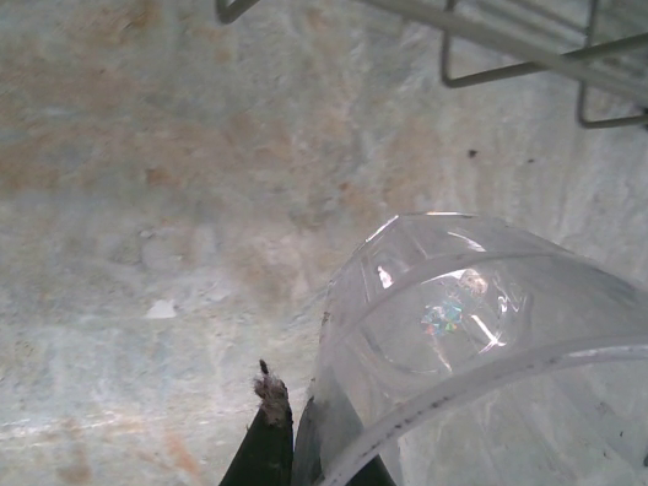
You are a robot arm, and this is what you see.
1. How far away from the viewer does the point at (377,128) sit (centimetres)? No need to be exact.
25 centimeters
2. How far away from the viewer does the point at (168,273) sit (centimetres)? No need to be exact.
20 centimeters
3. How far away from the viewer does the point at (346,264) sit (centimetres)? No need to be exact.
24 centimeters
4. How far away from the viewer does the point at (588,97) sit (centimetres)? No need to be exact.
34 centimeters
